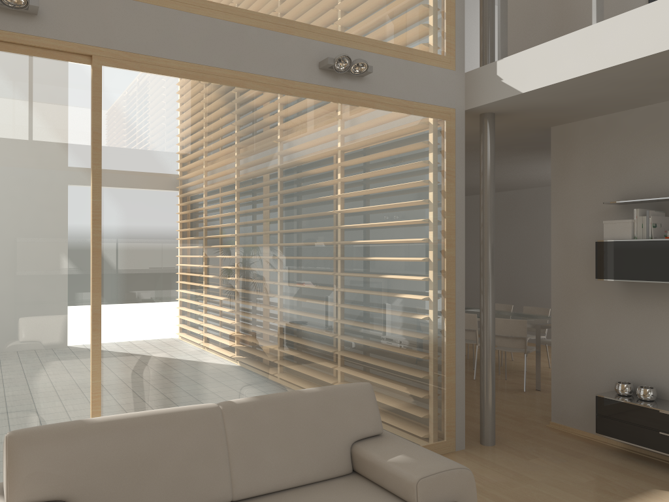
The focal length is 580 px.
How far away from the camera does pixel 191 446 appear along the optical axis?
259 cm

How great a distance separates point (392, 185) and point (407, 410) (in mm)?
1680

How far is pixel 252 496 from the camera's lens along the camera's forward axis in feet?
8.72

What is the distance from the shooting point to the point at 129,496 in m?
2.40

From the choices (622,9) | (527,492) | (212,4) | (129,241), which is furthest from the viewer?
(622,9)

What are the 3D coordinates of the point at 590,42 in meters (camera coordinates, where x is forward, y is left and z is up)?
(3.67, -1.62, 1.32)

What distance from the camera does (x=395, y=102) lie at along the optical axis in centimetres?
427

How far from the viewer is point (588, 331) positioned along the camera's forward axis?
4903mm

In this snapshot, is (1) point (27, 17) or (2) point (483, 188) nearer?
(1) point (27, 17)

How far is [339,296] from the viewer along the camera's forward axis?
158 inches

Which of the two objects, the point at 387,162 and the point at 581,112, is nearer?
the point at 387,162

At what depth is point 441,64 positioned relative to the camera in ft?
14.8

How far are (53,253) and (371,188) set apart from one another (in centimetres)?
211

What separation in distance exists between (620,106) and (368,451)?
3376mm

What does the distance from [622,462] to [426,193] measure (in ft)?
8.15

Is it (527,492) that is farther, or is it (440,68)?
(440,68)

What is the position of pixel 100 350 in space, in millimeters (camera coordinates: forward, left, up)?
(3209, 1297, -548)

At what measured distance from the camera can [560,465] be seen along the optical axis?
4256 millimetres

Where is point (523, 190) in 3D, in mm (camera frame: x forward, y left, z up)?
(10280, -3356, 1072)

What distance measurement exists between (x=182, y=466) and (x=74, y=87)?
2.09m

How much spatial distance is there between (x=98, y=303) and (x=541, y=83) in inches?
125

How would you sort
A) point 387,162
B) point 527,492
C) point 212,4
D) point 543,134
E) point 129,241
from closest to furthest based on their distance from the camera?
point 129,241
point 212,4
point 527,492
point 387,162
point 543,134

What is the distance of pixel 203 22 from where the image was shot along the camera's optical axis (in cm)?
352
